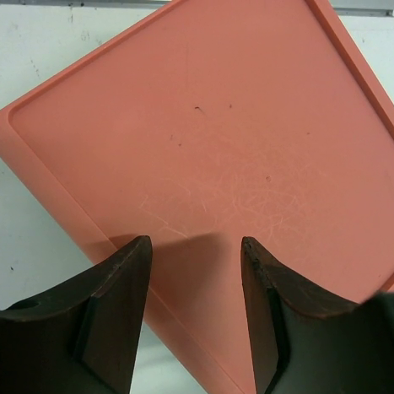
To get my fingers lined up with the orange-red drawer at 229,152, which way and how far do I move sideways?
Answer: right: 1.8 cm
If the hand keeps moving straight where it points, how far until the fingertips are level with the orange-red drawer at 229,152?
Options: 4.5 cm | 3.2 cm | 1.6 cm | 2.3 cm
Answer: 4.5 cm
